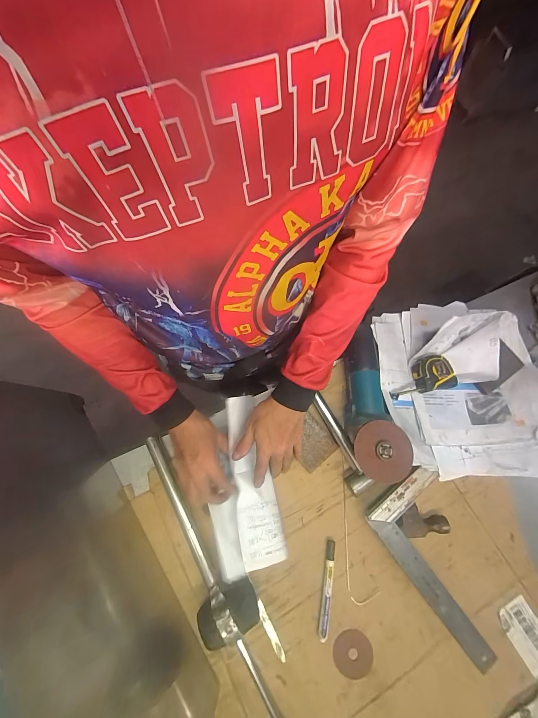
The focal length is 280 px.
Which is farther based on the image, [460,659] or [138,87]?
[460,659]

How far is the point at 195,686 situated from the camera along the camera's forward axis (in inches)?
17.17

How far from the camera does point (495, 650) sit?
452 millimetres

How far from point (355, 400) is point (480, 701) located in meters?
0.50

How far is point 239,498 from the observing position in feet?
1.54

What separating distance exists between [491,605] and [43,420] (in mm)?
798

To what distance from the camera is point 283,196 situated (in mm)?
183

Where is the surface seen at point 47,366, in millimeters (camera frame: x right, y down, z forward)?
(-1223, 44, 1535)

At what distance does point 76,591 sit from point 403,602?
1.758 ft

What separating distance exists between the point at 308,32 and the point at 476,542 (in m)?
0.69

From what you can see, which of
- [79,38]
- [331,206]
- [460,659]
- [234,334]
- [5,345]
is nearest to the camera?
[79,38]

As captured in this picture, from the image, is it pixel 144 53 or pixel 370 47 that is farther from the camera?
pixel 370 47

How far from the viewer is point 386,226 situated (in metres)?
0.29

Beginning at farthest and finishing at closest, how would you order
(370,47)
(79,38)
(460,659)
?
(460,659) → (370,47) → (79,38)

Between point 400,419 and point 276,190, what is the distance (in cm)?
46.9

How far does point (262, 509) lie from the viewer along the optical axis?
1.534 ft

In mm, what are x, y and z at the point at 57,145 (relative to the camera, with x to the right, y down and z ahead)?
(-98, -99, 129)

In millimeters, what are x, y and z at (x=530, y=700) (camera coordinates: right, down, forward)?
(411, 536, 437)

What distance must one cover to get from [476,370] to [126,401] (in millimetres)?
1729

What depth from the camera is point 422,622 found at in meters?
0.46

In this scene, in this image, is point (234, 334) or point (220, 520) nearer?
point (234, 334)

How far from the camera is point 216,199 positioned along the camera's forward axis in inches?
6.69

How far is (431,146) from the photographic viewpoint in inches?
9.57
